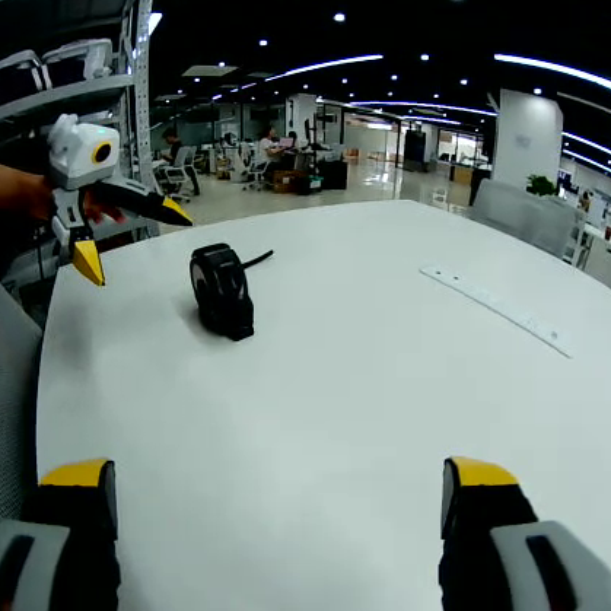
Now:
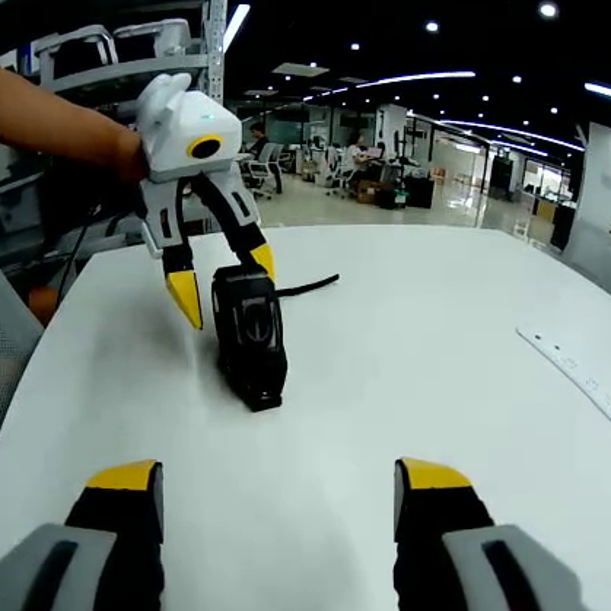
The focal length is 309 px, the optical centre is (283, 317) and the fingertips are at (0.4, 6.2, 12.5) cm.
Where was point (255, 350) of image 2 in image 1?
[231, 299]
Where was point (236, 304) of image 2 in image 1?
[216, 267]
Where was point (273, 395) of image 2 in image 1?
[247, 328]
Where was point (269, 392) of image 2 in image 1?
[245, 324]
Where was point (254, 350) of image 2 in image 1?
[230, 299]
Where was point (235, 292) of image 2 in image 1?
[213, 261]
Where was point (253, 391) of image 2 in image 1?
[233, 326]
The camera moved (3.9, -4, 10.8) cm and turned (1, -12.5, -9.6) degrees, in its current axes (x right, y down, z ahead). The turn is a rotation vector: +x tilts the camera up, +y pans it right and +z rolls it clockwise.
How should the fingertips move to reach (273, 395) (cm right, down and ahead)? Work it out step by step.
Match in image 1: (247, 328)
Lens distortion: small
With the camera's turn undone = (247, 328) rotated by (-1, 12.5, 9.6) degrees = (313, 333)
Disparity in y = 333 − 395 = -62 px
Pixels from centre = 333 − 317 = 16 px
Depth = (focal length × move down − pixels from centre × move ahead) ÷ disparity = (309 × (-4) − 16 × 10.8) ÷ (-62) = (-1236 − 172.8) ÷ (-62) = -1408.8 ÷ (-62) = 22.7 cm
Right of the camera ≈ -0.7 cm
Down from the camera ≈ 5.9 cm
From the fingertips = (right, down, depth) − fingertips = (-0.7, 5.9, 22.7) − (0.4, 6.2, 12.5) = (-1.1, -0.3, 10.2) cm
Would the fingertips close on that exact spot? no
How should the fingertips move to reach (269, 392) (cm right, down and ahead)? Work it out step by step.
Match in image 1: (245, 324)
Lens distortion: small
With the camera's turn undone = (245, 324) rotated by (-1, 12.5, 9.6) degrees = (311, 329)
Disparity in y = 329 − 392 = -63 px
Pixels from centre = 329 − 317 = 12 px
Depth = (focal length × move down − pixels from centre × move ahead) ÷ disparity = (309 × (-4) − 12 × 10.8) ÷ (-63) = (-1236 − 129.6) ÷ (-63) = -1365.6 ÷ (-63) = 21.7 cm
Right of the camera = (x − centre x) × depth ÷ focal length = (269 − 283) × 21.7 ÷ 309 = -1.0 cm
Down from the camera = (y − centre y) × depth ÷ focal length = (392 − 317) × 21.7 ÷ 309 = 5.3 cm
From the fingertips = (right, down, depth) − fingertips = (-1.0, 5.3, 21.7) − (0.4, 6.2, 12.5) = (-1.4, -0.9, 9.2) cm
Would the fingertips close on that exact spot? no
